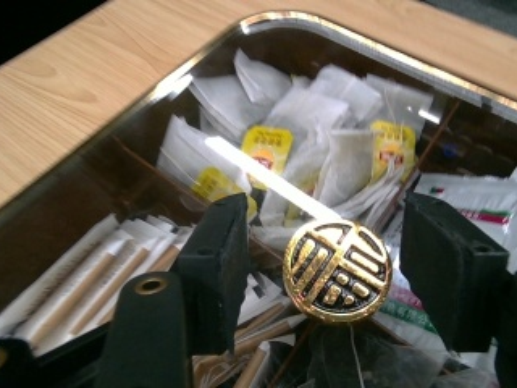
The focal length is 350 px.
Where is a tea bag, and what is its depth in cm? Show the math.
Location: (265, 83)
Endpoints: (236, 70), (282, 94)
Apparent size = √((282 − 236)² + (94 − 70)²) = 52 px
Real size ≈ 3.0 cm
Depth = focal length × real size / apparent size = 350 × 3.0 / 52 = 20.2 cm
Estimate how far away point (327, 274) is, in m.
0.104
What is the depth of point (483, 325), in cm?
7.3
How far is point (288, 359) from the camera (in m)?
0.120
